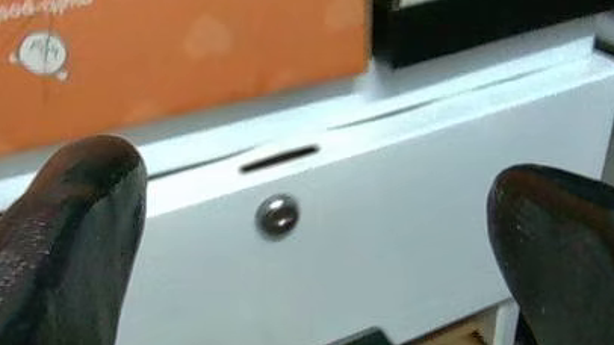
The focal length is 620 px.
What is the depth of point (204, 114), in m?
0.29
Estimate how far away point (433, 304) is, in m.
0.39
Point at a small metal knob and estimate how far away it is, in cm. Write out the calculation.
Position in the image: (279, 218)
Opposite edges: (261, 232), (294, 199)
Apparent span = √((294 − 261)² + (232 − 199)²) = 47 px
True span ≈ 2.4 cm
Distance from the camera = focal length × true span / apparent span = 620 × 2.4 / 47 = 31.7 cm
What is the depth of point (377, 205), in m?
0.33
